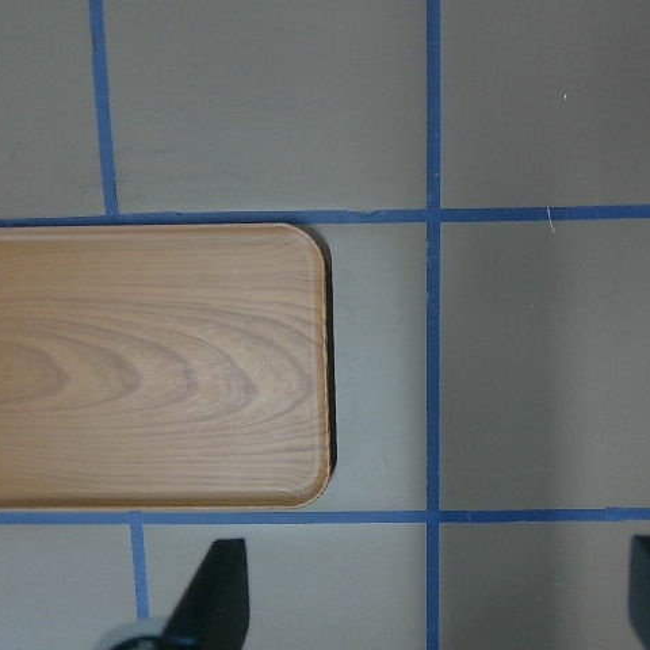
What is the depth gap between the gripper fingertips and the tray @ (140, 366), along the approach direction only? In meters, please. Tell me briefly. 0.33 m ahead.
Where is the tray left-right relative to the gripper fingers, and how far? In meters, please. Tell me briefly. Best guess: 0.21 m left.
